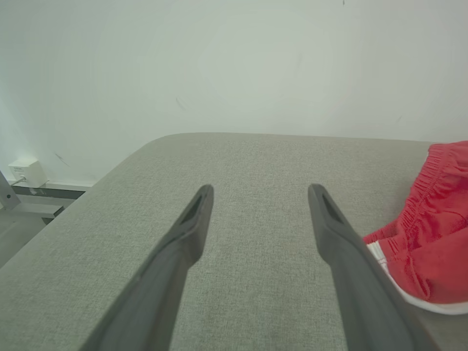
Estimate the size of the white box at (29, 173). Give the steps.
Physical size ≈ 11.4 cm
Opposite edges: (21, 159), (37, 187)
Size in the image = sqrt((37 - 21)^2 + (187 - 159)^2) = 32 px
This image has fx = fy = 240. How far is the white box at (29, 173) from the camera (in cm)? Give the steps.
Depth = focal length * physical size / size in the image = 240 * 11.4 / 32 = 85.5 cm
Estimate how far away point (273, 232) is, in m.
0.256
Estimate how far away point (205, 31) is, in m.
0.555
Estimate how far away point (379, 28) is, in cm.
51.2
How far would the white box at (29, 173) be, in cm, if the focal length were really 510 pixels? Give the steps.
Depth = focal length * physical size / size in the image = 510 * 11.4 / 32 = 181.7 cm
